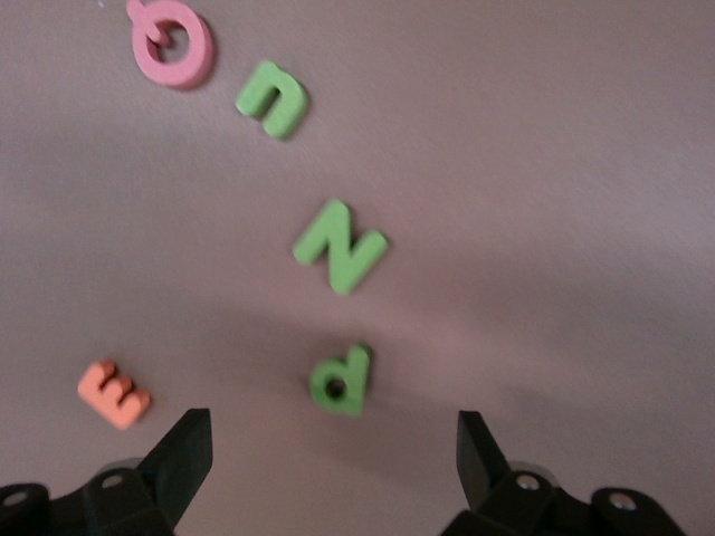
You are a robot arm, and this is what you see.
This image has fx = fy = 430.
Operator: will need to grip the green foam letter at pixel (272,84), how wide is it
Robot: approximately 26 mm
